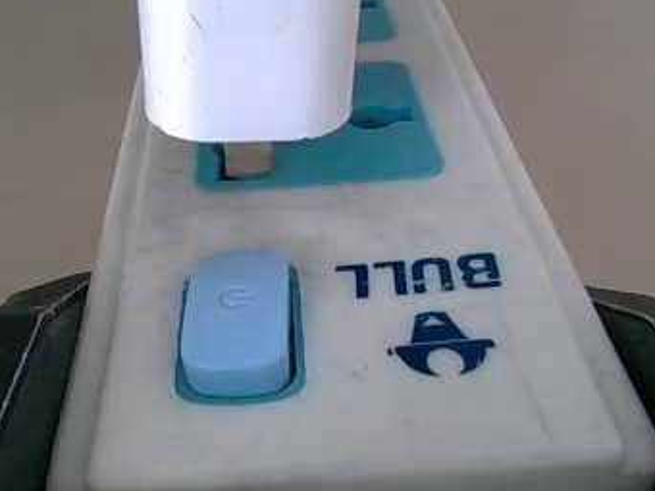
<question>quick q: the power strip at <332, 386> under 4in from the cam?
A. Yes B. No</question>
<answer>A. Yes</answer>
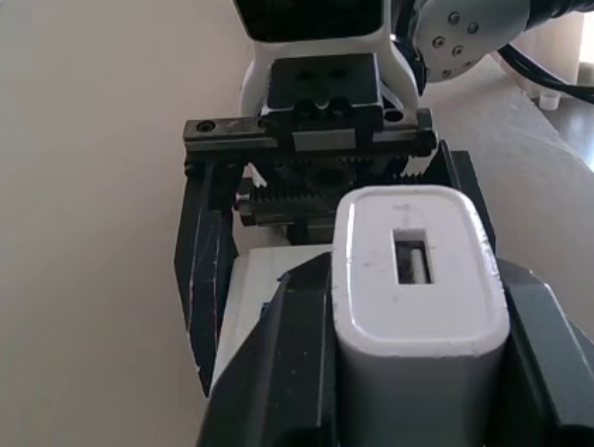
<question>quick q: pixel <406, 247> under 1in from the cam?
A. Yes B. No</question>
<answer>B. No</answer>
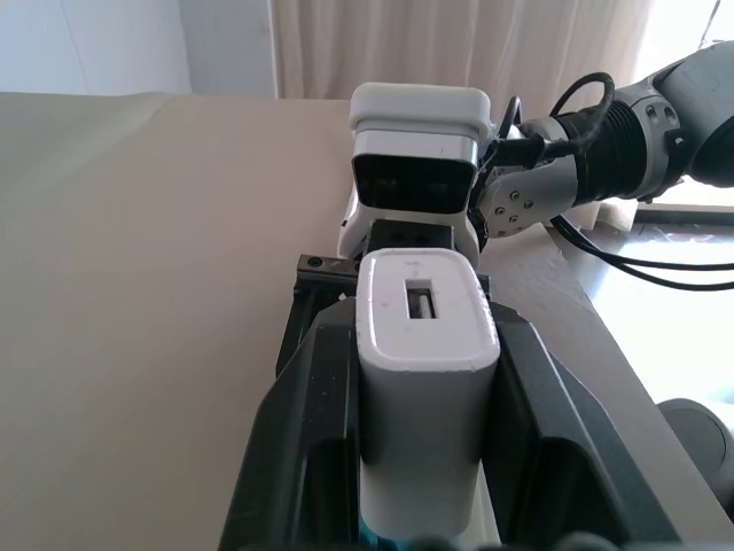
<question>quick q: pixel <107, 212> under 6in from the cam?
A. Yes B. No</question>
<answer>B. No</answer>
